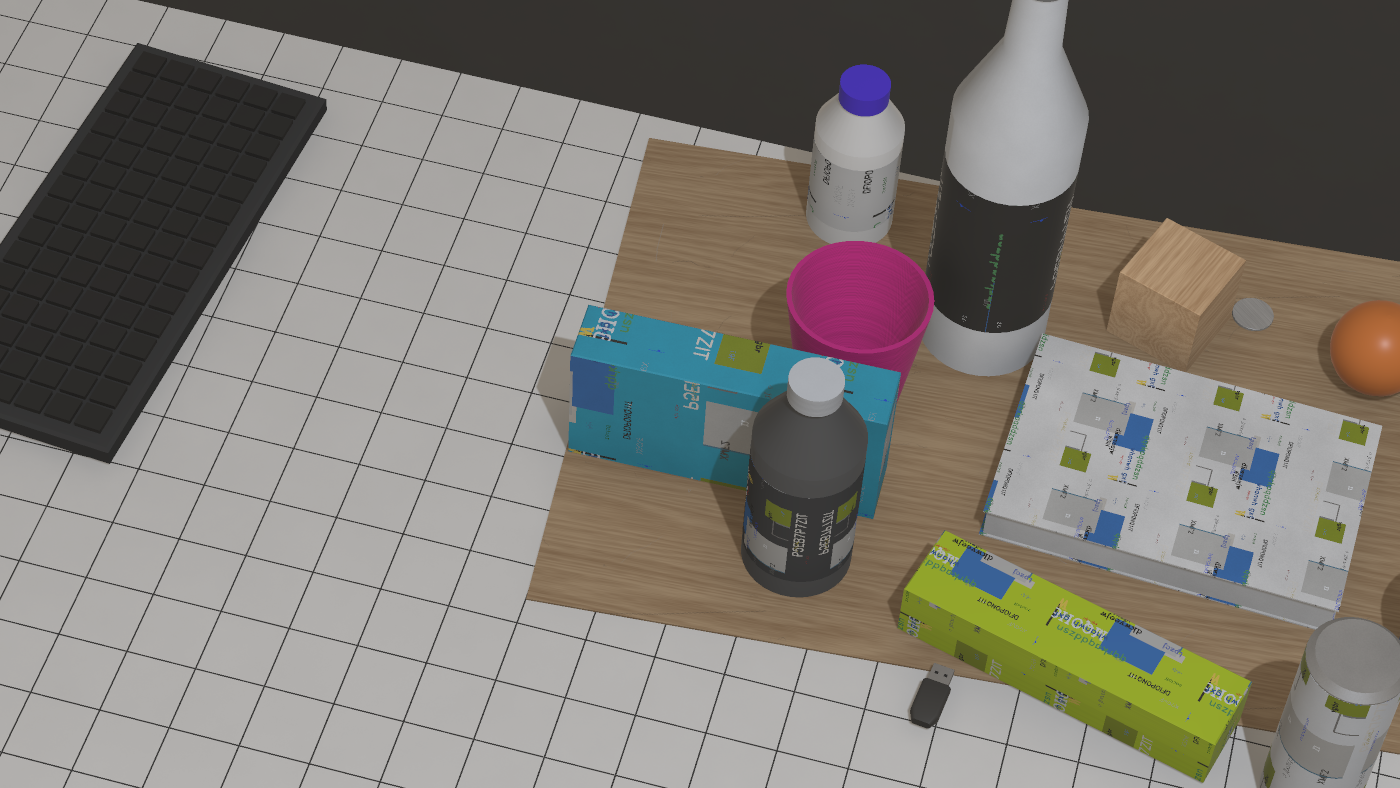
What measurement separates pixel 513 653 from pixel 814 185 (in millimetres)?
363

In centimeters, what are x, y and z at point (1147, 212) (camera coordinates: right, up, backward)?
(34.3, 13.9, -238.6)

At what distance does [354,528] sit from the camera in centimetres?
175.6

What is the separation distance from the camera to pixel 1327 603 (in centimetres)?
172.5

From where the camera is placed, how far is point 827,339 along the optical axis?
183.4 centimetres

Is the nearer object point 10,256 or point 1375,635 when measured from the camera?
point 1375,635

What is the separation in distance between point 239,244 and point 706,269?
281mm

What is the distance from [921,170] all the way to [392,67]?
22.36 inches

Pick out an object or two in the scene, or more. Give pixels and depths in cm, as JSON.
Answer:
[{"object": "bottle", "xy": [804, 484], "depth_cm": 165.8}]

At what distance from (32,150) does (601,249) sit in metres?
0.359

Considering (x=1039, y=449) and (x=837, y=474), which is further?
(x=1039, y=449)

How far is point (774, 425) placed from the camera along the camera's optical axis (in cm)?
165.7

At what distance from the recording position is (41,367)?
1797mm

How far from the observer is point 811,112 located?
2.399 metres

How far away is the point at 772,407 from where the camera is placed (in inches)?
65.55

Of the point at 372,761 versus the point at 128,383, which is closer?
the point at 372,761

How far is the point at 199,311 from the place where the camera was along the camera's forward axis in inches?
72.49

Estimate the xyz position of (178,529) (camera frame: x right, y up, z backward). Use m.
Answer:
(-0.293, -0.076, -1.750)
